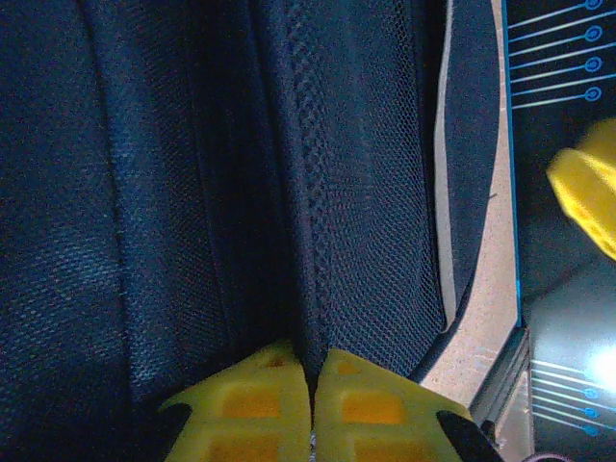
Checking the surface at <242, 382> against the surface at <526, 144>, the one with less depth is the surface at <242, 382>.
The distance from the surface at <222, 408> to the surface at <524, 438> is 810 mm.
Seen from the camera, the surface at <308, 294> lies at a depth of 76 mm.
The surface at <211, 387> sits 69 mm from the camera.
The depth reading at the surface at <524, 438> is 672 mm.
